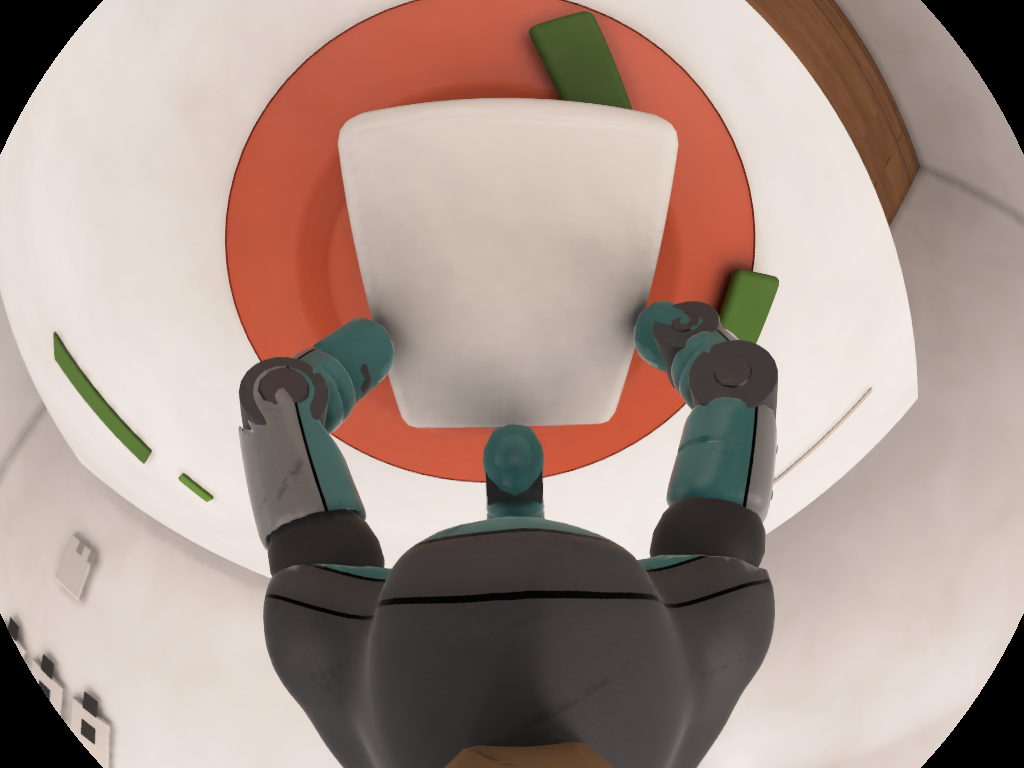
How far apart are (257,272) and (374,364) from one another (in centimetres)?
12.8

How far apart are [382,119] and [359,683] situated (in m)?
0.116

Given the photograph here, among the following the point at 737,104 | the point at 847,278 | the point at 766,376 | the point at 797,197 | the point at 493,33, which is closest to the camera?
the point at 766,376

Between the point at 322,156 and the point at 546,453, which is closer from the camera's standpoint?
the point at 322,156

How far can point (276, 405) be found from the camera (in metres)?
0.061

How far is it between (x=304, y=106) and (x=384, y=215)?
9.7 cm

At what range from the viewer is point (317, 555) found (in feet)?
0.154

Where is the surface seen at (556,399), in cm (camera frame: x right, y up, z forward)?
(1.8, -0.6, 13.8)

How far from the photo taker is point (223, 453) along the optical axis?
0.932 feet

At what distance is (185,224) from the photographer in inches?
5.21

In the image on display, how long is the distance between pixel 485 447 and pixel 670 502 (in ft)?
0.237

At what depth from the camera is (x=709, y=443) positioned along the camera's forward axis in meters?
0.060

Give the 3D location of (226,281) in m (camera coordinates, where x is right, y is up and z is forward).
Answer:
(-0.194, 0.070, 0.165)

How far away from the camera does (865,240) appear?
14.4 centimetres

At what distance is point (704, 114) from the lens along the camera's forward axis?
0.102 metres

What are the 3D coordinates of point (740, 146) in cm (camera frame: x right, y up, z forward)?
(12.7, 13.2, 12.4)

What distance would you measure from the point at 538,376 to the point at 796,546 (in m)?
1.416

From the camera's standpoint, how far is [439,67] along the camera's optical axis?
95 millimetres

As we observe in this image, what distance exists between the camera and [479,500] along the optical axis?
32.6cm

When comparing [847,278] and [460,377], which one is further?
[847,278]

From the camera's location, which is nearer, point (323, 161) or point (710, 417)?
point (710, 417)

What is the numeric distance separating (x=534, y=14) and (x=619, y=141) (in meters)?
0.088

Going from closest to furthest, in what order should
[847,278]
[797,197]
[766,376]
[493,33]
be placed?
1. [766,376]
2. [493,33]
3. [797,197]
4. [847,278]
